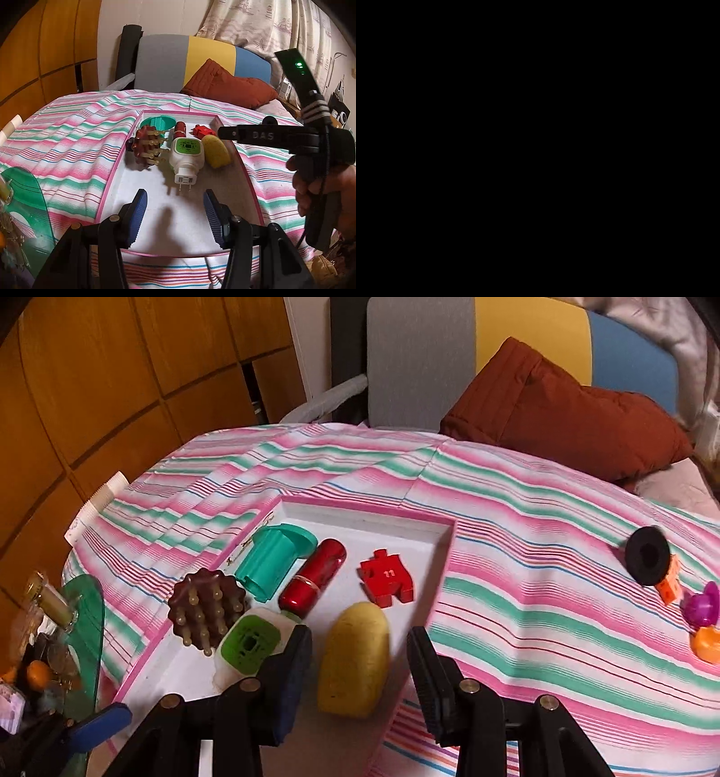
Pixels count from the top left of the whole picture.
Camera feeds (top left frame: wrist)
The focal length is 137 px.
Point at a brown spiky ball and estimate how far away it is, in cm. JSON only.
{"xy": [147, 149], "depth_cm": 18.5}
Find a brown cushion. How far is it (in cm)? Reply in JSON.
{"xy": [229, 88], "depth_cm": 55.3}
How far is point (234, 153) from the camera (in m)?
0.22
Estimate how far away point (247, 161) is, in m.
0.26
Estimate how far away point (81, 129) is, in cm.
28.1
